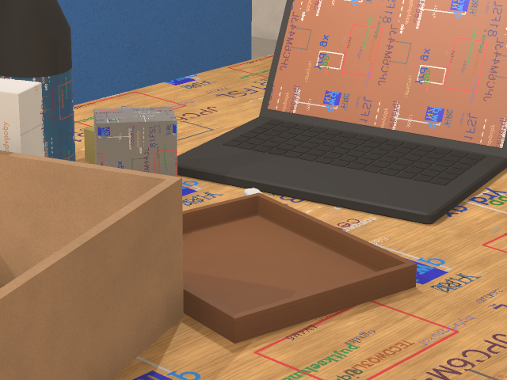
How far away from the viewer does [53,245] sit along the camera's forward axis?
46.04 inches

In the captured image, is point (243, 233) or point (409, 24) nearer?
point (243, 233)

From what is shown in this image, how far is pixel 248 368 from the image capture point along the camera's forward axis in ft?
3.488

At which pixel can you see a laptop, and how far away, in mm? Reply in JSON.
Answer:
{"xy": [375, 108], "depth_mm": 1593}

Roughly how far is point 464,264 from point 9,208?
1.325 ft

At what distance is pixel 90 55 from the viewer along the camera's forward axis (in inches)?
77.06

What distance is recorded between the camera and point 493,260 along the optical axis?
1.271m

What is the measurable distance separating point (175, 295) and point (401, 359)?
188 millimetres

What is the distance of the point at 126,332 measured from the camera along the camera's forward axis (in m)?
1.057

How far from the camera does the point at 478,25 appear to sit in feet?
5.099

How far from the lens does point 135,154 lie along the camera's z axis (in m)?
1.405

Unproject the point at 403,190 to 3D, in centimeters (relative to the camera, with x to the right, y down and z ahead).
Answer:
(15.0, 0.0, 141.2)

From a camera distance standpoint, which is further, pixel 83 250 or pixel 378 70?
pixel 378 70

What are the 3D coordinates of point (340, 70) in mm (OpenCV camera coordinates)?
(100, -137, 1621)

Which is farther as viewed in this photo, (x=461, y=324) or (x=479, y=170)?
(x=479, y=170)

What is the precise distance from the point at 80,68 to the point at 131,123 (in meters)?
0.577

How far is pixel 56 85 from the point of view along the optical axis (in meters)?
1.291

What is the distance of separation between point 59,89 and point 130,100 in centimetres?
46.8
